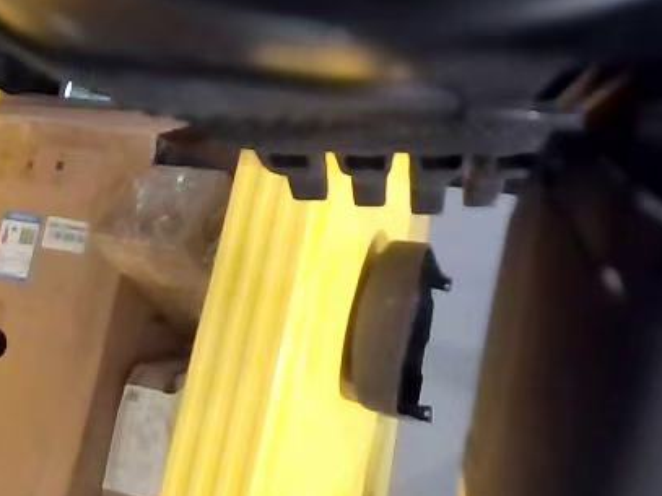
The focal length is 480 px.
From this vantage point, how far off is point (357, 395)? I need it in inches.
13.6 inches
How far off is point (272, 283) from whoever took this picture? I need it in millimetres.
249 millimetres
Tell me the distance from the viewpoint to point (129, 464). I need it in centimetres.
48.3 centimetres
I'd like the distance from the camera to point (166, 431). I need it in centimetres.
48.1 centimetres
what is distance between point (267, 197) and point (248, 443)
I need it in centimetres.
12.2 centimetres
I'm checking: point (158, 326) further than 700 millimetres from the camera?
no
